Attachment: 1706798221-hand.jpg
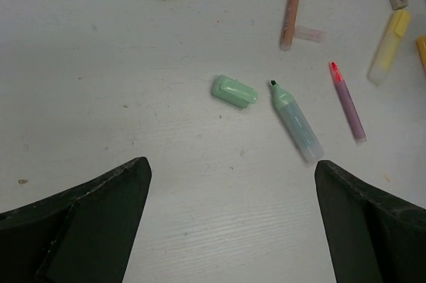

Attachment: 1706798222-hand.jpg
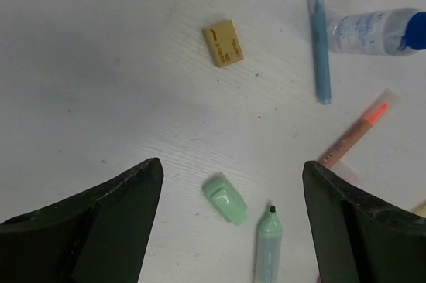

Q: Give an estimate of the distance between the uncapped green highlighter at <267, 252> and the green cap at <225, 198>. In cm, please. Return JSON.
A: {"estimate_cm": 8.0}
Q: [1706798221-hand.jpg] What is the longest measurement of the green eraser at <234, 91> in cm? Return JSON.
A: {"estimate_cm": 5.0}
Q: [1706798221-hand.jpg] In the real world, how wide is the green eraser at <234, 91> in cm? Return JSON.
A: {"estimate_cm": 2.4}
